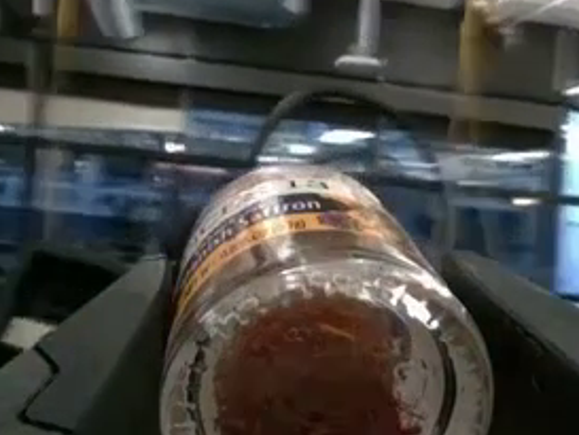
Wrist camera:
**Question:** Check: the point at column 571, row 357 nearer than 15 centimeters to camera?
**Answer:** Yep.

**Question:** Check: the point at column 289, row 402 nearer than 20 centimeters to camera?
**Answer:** Yep.

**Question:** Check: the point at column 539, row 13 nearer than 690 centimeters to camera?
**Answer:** Yep.

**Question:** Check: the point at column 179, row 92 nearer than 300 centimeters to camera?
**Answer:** Nope.

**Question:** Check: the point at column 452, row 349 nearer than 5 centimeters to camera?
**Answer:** Nope.

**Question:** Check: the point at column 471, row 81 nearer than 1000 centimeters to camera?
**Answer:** Yep.

